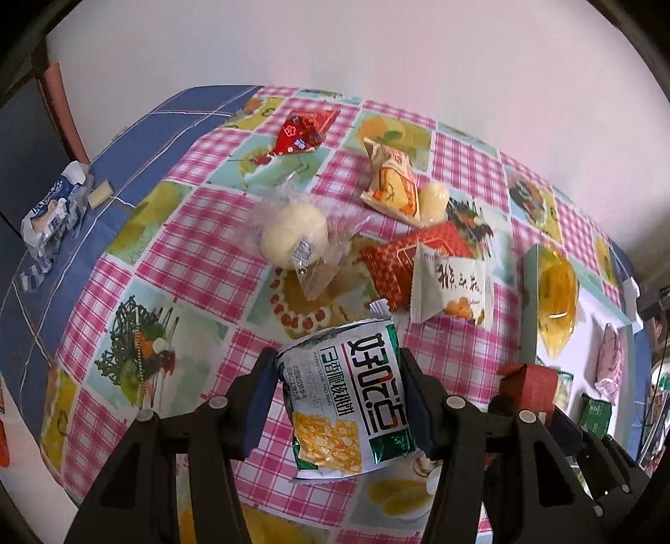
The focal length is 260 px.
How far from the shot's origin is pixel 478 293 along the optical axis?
0.192 meters

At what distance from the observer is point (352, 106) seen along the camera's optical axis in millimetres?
331

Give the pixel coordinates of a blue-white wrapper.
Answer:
[52,209]

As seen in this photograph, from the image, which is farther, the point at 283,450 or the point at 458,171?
the point at 458,171

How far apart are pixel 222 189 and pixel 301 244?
140 mm

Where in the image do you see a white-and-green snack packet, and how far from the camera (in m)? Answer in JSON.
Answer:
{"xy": [346, 398], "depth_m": 0.093}

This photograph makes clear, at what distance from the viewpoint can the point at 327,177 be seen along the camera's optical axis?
10.34 inches

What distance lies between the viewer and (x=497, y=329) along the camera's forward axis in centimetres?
20.1

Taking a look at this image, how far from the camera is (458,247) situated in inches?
8.91

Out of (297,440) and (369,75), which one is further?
(369,75)

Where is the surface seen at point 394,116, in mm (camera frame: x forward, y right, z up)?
(328, 94, 266)

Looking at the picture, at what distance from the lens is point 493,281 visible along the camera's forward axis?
0.732 ft

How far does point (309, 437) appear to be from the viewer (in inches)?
3.57

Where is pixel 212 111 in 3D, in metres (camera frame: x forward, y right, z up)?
(0.330, -0.208, 0.302)

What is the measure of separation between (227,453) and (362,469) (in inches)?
2.20

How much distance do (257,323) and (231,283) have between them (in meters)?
0.041

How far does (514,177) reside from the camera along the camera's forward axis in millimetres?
306

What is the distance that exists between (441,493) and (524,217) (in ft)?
1.195

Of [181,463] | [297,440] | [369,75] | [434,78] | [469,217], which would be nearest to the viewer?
[297,440]
